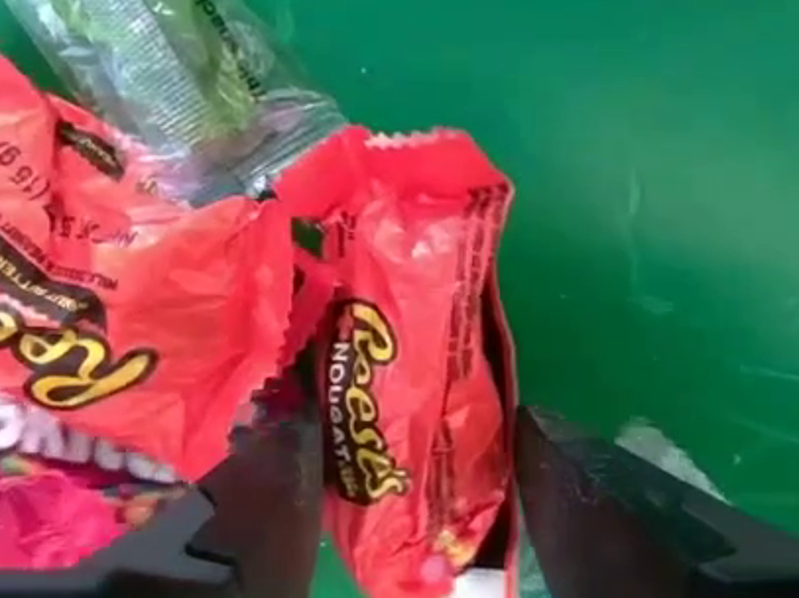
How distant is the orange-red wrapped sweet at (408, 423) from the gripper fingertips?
approximately 0.019 m

